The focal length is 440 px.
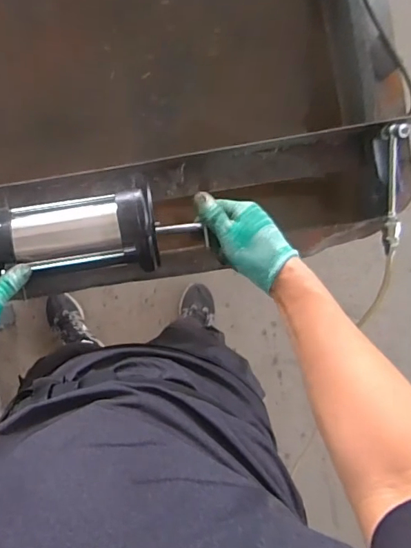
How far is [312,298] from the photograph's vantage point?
47.8 centimetres

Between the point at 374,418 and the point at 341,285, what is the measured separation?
3.630 feet

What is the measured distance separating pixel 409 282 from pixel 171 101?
3.331 feet

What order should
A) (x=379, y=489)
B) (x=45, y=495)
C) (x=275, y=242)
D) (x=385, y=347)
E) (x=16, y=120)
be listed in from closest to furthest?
(x=45, y=495)
(x=379, y=489)
(x=275, y=242)
(x=16, y=120)
(x=385, y=347)

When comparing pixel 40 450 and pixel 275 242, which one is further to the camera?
pixel 275 242

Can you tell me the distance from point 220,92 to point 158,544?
29.06 inches

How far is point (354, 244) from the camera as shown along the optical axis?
4.651ft

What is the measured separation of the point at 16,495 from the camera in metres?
0.28

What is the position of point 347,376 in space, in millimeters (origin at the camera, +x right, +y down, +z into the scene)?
(129, 98, 446)

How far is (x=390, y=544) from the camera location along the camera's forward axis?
34.3cm

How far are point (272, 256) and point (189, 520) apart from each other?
30.3 centimetres

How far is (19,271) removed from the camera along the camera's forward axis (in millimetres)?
491

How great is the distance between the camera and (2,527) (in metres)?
0.25

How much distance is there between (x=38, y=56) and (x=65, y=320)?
77.1 centimetres

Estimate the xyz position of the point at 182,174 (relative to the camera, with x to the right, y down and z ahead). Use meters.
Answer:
(-0.038, -0.139, 0.615)

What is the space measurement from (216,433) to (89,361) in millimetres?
164

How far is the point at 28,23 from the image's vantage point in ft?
2.35

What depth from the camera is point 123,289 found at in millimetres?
1381

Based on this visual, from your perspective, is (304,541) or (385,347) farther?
(385,347)

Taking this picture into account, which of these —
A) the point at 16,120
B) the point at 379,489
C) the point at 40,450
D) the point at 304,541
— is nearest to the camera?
the point at 304,541

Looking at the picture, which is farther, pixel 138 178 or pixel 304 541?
pixel 138 178

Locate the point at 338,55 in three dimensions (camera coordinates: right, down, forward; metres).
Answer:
(0.197, -0.339, 0.725)

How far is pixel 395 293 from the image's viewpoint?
4.847ft
